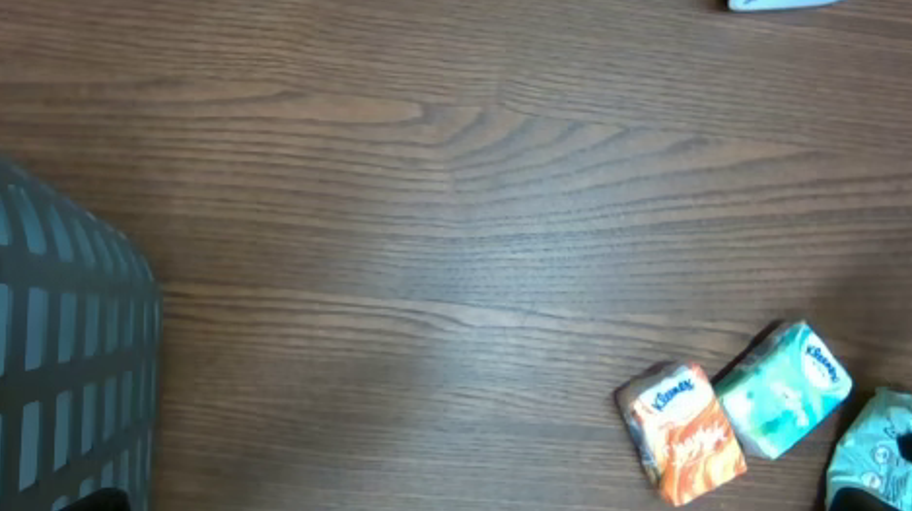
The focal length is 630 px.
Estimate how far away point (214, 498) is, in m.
0.38
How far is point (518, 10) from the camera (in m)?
0.40
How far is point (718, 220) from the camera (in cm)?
41.1
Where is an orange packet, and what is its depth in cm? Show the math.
Location: (683, 436)
Endpoints: (650, 372), (709, 490)
Apparent size = sqrt((709 - 650)^2 + (490 - 372)^2) = 132 px
True size ≈ 7.8 cm
Distance = focal length * true size / apparent size = 630 * 7.8 / 132 = 37.2 cm
